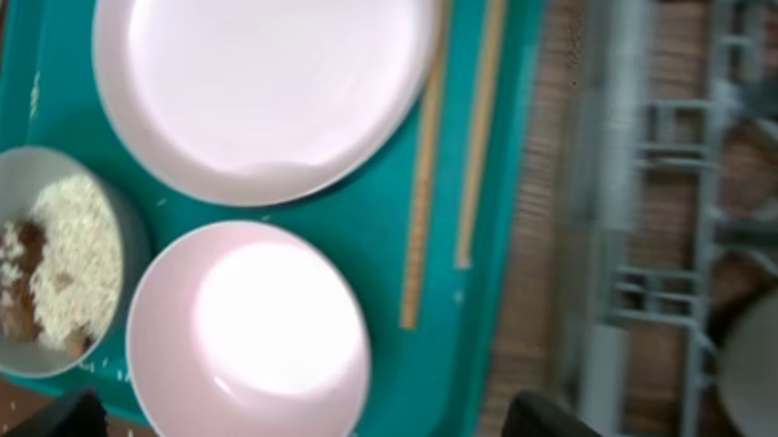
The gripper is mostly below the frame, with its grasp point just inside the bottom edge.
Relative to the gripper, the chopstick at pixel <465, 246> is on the right.
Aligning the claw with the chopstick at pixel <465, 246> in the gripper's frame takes 77 mm right and 72 mm down.
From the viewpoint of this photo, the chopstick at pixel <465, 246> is 293 mm away.
